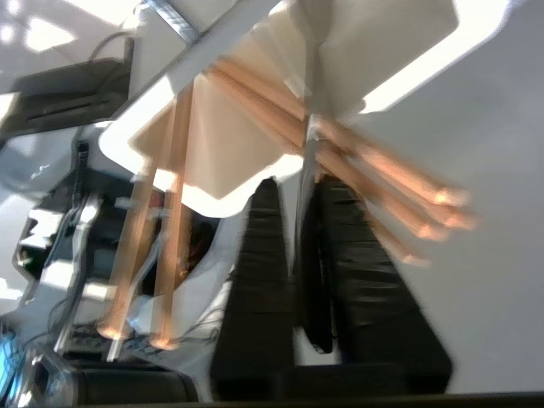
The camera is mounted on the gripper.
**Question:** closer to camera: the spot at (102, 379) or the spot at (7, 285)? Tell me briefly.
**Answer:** The spot at (102, 379), by the look of it.

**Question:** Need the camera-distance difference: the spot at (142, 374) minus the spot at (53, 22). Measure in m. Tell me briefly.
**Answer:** That's about -0.166 metres.

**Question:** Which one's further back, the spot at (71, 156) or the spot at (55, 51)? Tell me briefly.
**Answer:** The spot at (55, 51) is deeper.

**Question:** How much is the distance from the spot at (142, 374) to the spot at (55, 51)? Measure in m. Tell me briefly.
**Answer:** Roughly 0.582 metres in a straight line.

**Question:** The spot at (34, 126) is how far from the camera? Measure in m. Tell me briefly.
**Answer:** It's roughly 0.524 metres from the lens.

